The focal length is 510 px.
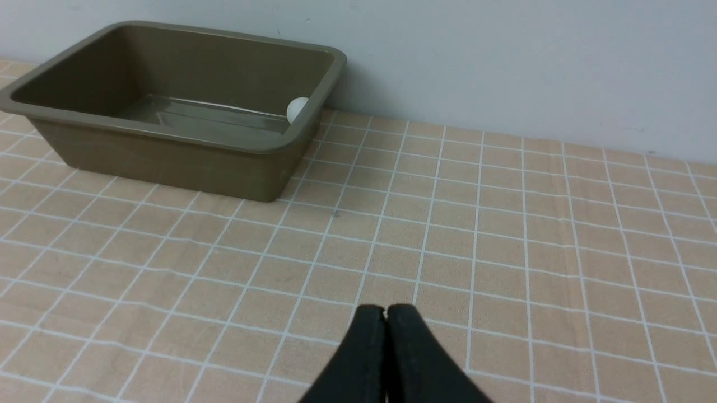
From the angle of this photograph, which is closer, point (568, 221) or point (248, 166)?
point (248, 166)

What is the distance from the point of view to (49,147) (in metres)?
0.58

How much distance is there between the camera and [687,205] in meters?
0.55

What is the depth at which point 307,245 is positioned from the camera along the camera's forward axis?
482mm

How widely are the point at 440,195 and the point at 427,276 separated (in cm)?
12.0

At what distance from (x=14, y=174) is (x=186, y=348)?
31.9 centimetres

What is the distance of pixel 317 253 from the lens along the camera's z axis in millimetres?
475

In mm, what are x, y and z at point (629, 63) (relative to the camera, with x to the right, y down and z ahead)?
(286, -162, 563)

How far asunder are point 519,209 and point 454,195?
6.9 cm

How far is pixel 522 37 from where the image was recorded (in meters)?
0.57

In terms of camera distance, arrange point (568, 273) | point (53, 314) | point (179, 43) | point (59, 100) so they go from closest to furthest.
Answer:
1. point (53, 314)
2. point (568, 273)
3. point (59, 100)
4. point (179, 43)

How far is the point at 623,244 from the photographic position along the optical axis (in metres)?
0.50

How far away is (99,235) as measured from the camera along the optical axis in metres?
0.48

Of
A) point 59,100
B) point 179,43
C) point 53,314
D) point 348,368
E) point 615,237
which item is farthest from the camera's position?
point 179,43

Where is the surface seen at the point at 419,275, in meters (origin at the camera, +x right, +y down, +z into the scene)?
(0.046, 0.059, 0.459)

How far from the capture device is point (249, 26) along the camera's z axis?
2.093 ft

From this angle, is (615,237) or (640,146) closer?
(615,237)

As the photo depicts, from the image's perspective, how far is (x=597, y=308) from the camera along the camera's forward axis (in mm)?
438

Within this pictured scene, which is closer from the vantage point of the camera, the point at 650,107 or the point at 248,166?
the point at 248,166

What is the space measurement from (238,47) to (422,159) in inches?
10.36

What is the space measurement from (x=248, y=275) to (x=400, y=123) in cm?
30.6

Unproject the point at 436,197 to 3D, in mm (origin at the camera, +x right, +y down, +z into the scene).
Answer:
(71, -14, 544)

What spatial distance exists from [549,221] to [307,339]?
278mm
